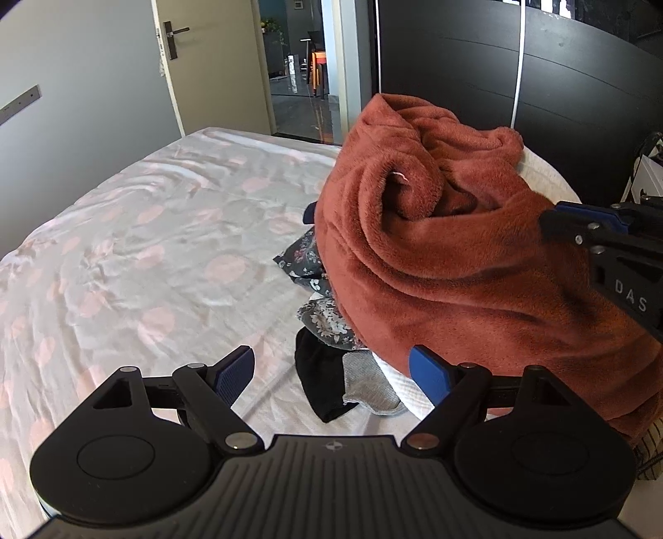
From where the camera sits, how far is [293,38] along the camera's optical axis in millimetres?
3380

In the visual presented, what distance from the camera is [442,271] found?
8.91 inches

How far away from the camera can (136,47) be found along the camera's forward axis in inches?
44.04

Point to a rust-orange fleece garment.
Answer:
[435, 249]

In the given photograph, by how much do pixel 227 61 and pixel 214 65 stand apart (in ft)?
0.346

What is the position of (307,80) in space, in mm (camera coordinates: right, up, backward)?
(-291, 2377, -3163)

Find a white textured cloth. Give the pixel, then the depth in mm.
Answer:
(410, 398), 315 mm

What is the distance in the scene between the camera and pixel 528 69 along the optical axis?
36.80 inches

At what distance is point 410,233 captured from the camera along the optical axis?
0.246 meters

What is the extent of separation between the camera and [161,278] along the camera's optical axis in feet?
1.595

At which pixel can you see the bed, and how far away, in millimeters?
[145,249], 547 millimeters

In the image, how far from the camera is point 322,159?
745mm

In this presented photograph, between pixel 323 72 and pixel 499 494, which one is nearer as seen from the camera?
pixel 499 494

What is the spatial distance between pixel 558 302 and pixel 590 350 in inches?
2.18

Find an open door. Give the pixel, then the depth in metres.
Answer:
[216,66], 1.495 metres

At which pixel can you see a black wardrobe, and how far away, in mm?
(539, 83), 945 mm

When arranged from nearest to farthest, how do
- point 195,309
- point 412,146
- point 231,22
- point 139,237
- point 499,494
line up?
point 499,494, point 412,146, point 195,309, point 139,237, point 231,22

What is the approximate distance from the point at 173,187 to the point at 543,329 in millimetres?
837

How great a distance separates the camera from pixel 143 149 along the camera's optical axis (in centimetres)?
149.8

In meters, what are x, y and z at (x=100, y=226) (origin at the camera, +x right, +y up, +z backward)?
(-0.609, 0.139, -0.646)

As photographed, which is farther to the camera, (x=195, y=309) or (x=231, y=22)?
(x=231, y=22)

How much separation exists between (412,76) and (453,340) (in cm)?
159.2
